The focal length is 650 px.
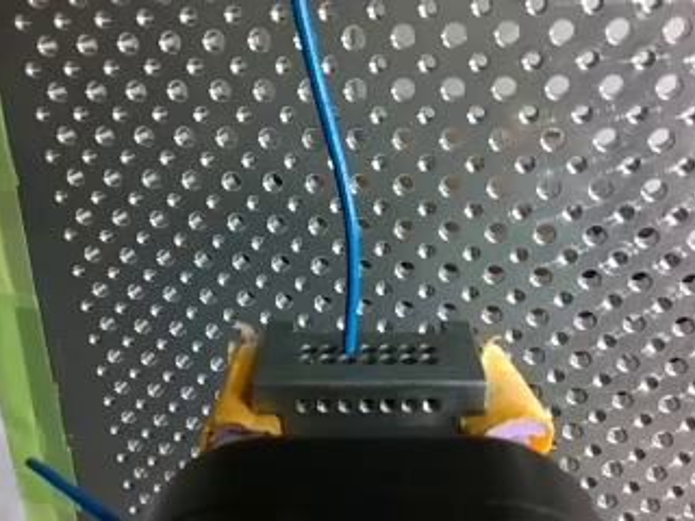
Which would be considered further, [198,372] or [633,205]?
[198,372]

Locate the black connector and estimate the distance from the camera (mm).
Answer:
(372,376), 116 mm

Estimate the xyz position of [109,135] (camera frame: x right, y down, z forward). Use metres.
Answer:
(-0.111, -0.058, 0.310)

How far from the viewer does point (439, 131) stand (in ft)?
0.893

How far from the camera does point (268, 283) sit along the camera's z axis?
0.322 meters

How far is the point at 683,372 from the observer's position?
28.9 cm

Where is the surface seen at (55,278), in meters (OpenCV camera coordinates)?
(-0.154, 0.010, 0.348)

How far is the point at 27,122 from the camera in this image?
315mm

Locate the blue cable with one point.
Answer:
[352,224]

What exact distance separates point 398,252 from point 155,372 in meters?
0.156

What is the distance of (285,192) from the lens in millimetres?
298

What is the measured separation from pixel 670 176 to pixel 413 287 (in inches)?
4.55

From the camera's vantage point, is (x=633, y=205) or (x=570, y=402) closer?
(x=633, y=205)

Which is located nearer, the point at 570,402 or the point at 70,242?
the point at 570,402

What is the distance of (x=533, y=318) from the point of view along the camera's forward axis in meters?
0.298

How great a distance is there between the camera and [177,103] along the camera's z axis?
0.963 feet

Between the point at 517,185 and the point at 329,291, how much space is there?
101 mm

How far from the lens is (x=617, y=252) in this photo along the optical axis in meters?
0.279

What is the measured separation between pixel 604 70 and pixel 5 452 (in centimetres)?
40.3
